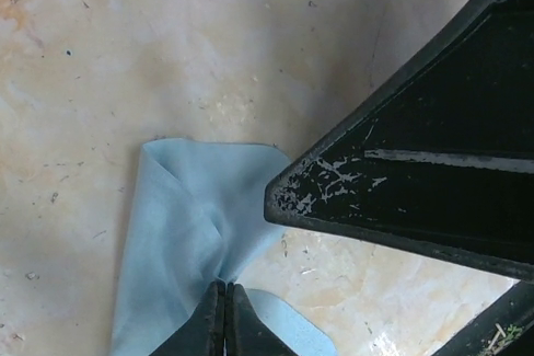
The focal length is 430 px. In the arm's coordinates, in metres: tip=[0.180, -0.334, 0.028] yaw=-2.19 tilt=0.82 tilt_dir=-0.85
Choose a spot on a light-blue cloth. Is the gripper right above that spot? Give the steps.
Light-blue cloth: pixel (198, 226)
Where the gripper would land: (217, 287)
Offset right in the image ≈ -0.008 m
Offset up in the image ≈ 0.024 m
Image right, in the arm's axes = (cos(yaw), sin(yaw)) = (cos(-2.19), sin(-2.19)) = (-0.580, -0.814)
Image up, in the arm's axes = (-sin(yaw), cos(yaw)) = (0.814, -0.580)
Move = offset right × image right + offset up × image up = -0.008 × (-0.580, -0.814) + 0.024 × (0.814, -0.580) = (0.024, -0.007) m
New position = tip + move = (0.180, -0.334) + (0.024, -0.007) = (0.204, -0.341) m
Length of the move = √(0.024² + (-0.007)²) = 0.025 m
Lined up (within 0.02 m)? 0.025 ≥ 0.02, so no
